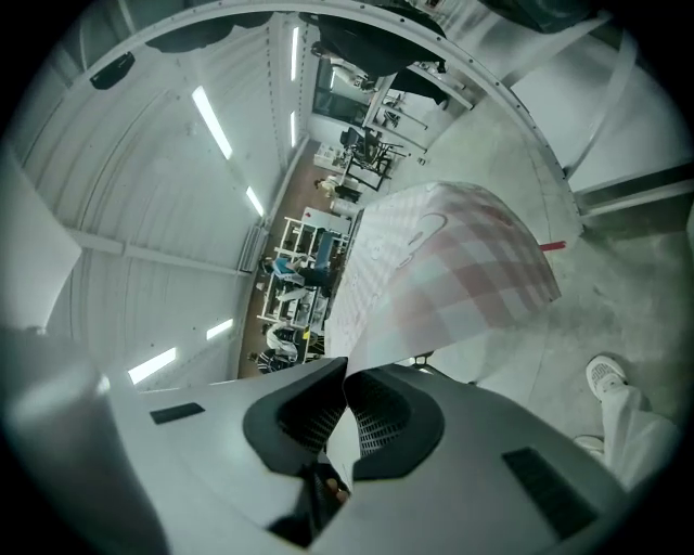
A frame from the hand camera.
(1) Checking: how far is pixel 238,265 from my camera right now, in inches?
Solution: About 146.8in.
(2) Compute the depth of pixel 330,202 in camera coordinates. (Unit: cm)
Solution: About 440.4cm.
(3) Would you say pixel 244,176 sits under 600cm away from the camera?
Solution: Yes.
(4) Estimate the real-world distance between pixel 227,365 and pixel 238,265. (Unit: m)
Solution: About 3.115m.
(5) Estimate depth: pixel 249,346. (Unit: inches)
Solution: About 163.4in.
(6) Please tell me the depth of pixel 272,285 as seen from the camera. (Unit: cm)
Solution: About 423.5cm.
